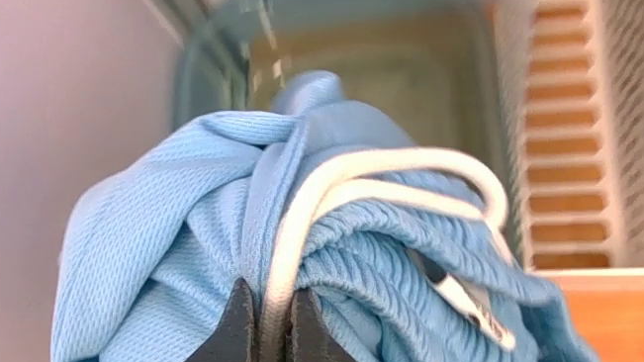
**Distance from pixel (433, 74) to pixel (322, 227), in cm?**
around 45.6cm

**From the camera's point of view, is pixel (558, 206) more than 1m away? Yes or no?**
no

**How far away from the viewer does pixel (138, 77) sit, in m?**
around 0.482m

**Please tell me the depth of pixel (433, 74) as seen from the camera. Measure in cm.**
around 57.1cm

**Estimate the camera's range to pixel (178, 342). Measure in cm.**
around 13.5cm

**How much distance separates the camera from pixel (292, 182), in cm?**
around 14.1cm

